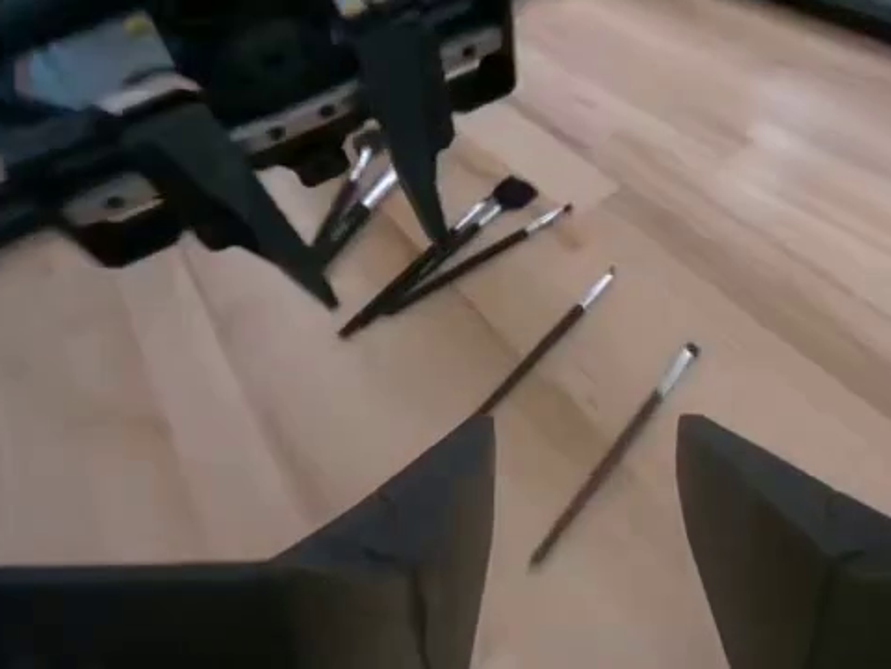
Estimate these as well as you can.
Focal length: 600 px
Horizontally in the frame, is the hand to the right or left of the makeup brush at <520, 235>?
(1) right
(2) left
1
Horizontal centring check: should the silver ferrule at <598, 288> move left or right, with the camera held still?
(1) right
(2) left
2
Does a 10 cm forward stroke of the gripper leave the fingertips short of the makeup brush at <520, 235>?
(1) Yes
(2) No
1
